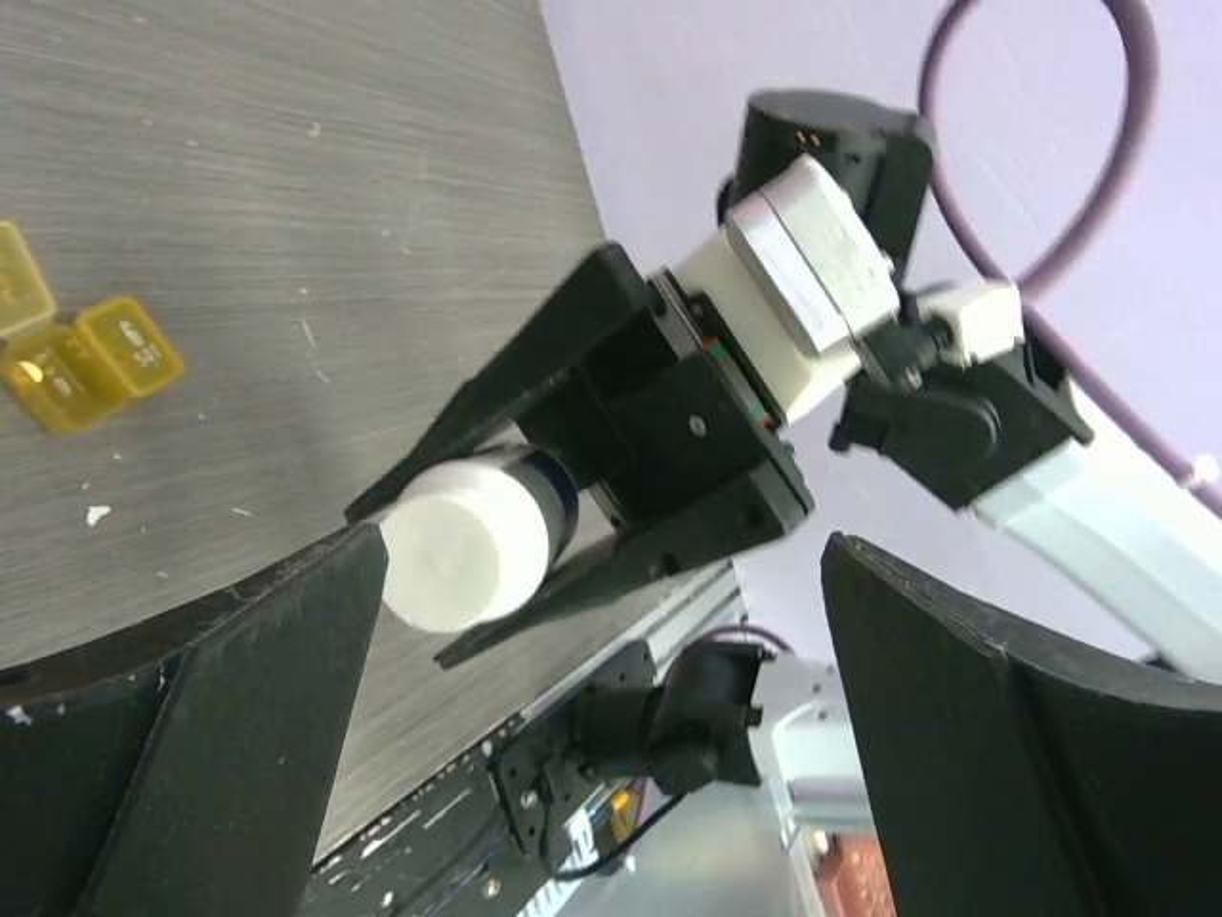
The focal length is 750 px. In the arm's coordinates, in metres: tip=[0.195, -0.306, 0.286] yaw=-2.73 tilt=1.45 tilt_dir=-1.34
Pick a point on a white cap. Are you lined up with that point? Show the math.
White cap: at (464, 533)
Going straight down, the gripper lands at: (31, 681)
Error right in the picture ~ 0.017 m
Error up in the picture ~ 0.021 m
Picture right, in the arm's axes = (cos(yaw), sin(yaw)) = (cos(-2.73), sin(-2.73)) = (-0.916, -0.400)
Picture up, in the arm's axes = (-sin(yaw), cos(yaw)) = (0.400, -0.916)
Move = error right * picture right + error up * picture up = 0.017 * (-0.916, -0.400) + 0.021 * (0.400, -0.916) = (-0.007, -0.026) m
Target = tip + move = (0.195, -0.306) + (-0.007, -0.026) = (0.188, -0.332) m
Distance to move = sqrt((-0.007)**2 + (-0.026)**2) = 0.027 m
Lined up (within 0.02 m)? 0.027 >= 0.02, so no
